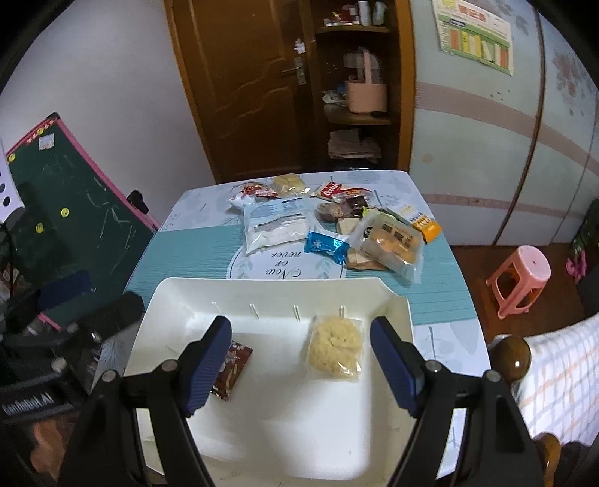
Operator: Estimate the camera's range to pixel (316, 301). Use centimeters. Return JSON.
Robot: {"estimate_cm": 27.4}
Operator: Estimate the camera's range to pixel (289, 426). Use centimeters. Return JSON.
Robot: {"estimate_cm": 21.3}
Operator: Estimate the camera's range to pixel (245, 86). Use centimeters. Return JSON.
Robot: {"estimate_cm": 113.5}
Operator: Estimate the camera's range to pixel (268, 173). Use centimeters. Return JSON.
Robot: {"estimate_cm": 164.4}
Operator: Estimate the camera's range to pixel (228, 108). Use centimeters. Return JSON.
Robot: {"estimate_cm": 125.2}
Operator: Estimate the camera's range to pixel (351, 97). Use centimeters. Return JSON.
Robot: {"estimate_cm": 79.5}
